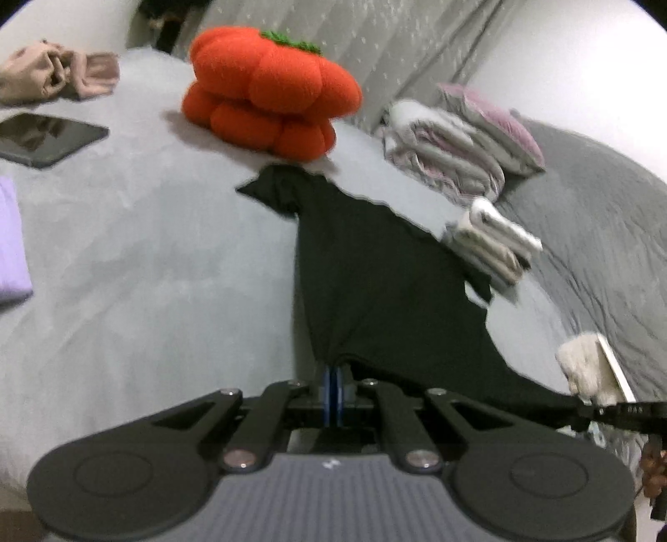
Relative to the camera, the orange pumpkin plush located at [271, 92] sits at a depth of 16.4 in.
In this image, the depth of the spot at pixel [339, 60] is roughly 74.7 in.
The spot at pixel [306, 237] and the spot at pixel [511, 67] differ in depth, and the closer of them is the spot at pixel [306, 237].
